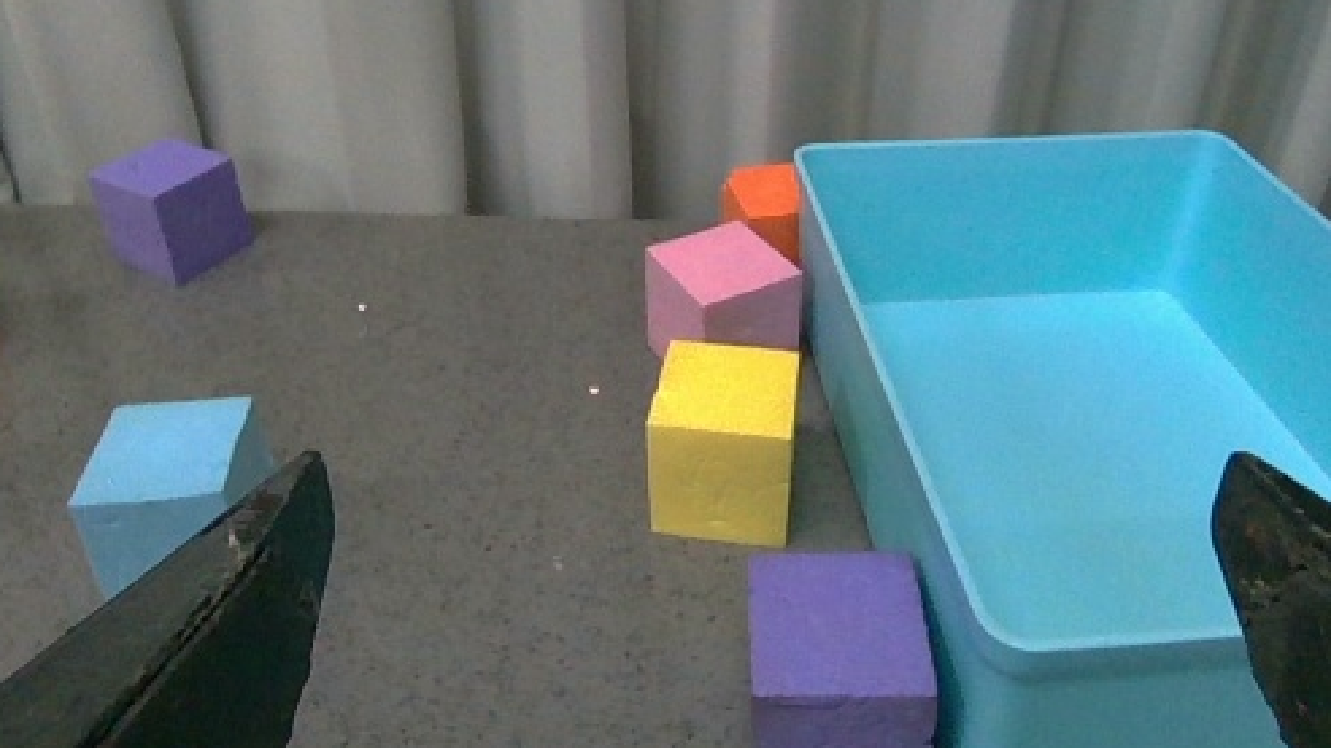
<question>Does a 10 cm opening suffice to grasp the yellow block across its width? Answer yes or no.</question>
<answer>Yes</answer>
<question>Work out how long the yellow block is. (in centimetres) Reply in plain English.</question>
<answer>I make the yellow block about 8.3 cm.</answer>
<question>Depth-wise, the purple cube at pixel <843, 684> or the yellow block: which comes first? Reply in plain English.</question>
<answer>The closer one is the purple cube.</answer>
